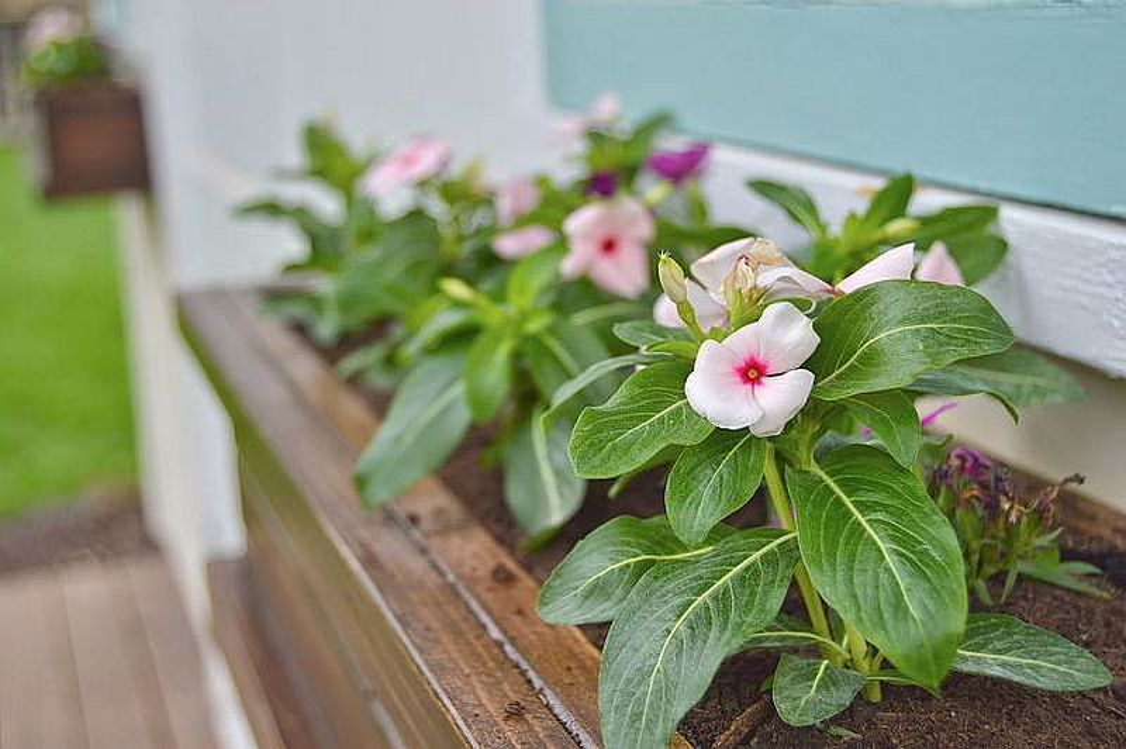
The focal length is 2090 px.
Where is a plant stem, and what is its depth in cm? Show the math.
Position in the image: (800, 569)
Edges: (766, 445), (833, 662)
Span in pixels = √((833 - 766)² + (662 - 445)²) = 227 px
Physical span ≈ 7.7 cm
Distance = focal length · physical span / span in pixels = 2090 · 7.7 / 227 = 70.9 cm
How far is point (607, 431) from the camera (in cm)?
67.1
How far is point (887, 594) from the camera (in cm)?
63.0
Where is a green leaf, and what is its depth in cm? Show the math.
Position in the image: (883, 558)
Edges: (826, 459), (945, 673)
Span in pixels = √((945 - 826)² + (673 - 459)²) = 245 px
Physical span ≈ 7.5 cm
Distance = focal length · physical span / span in pixels = 2090 · 7.5 / 245 = 64.0 cm
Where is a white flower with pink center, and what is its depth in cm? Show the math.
Position in the image: (755, 373)
Edges: (704, 417), (811, 321)
Span in pixels = √((811 - 704)² + (417 - 321)²) = 144 px
Physical span ≈ 4.5 cm
Distance = focal length · physical span / span in pixels = 2090 · 4.5 / 144 = 65.3 cm
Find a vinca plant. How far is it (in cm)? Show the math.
Position in the image: (538, 318)
Edges: (377, 504), (665, 120)
Span in pixels = √((665 - 377)² + (504 - 120)²) = 480 px
Physical span ≈ 21.3 cm
Distance = focal length · physical span / span in pixels = 2090 · 21.3 / 480 = 92.7 cm
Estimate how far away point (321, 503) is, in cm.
90.5
